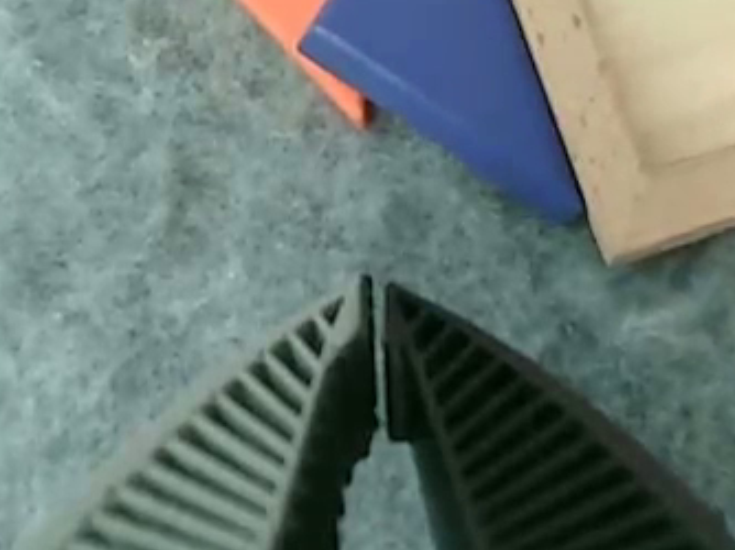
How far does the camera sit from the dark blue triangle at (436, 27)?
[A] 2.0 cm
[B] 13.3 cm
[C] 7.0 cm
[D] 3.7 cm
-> [B] 13.3 cm
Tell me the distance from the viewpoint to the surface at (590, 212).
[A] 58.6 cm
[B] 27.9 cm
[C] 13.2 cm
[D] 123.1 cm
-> [C] 13.2 cm
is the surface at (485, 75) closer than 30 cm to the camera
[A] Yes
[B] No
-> [A] Yes
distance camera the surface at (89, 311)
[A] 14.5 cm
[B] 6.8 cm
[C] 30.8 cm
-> [A] 14.5 cm
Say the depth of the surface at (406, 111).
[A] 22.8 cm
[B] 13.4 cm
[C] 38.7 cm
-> [B] 13.4 cm
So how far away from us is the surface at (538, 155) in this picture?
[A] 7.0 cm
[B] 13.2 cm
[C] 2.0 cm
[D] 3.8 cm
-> [B] 13.2 cm
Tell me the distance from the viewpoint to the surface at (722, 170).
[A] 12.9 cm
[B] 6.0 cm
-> [A] 12.9 cm
